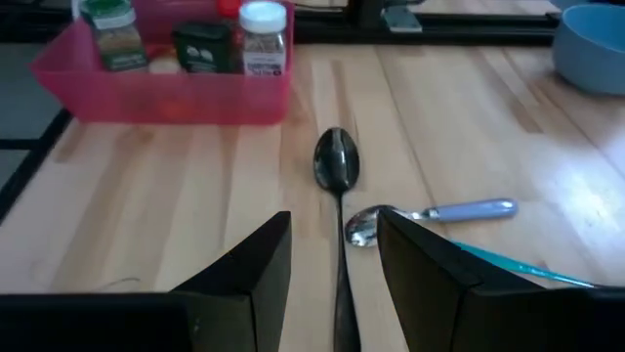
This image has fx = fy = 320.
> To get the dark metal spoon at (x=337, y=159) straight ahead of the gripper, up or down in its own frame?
down
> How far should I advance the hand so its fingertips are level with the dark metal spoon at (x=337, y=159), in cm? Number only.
18.6
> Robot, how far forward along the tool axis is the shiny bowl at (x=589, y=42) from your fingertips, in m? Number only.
0.306
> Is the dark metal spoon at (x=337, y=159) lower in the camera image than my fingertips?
no
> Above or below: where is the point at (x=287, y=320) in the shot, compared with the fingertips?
below
